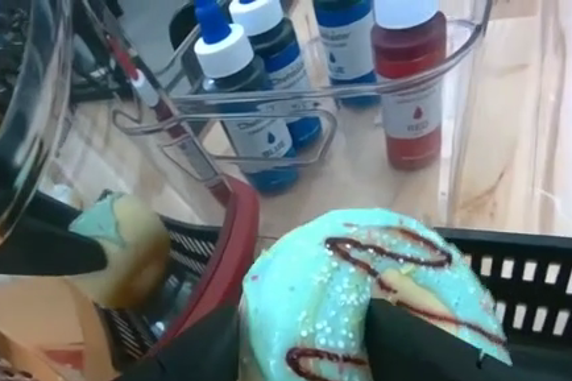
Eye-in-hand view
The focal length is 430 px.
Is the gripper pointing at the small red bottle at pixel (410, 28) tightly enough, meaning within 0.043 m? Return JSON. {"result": false}
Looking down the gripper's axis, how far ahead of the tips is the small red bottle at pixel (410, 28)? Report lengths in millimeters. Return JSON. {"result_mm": 117}
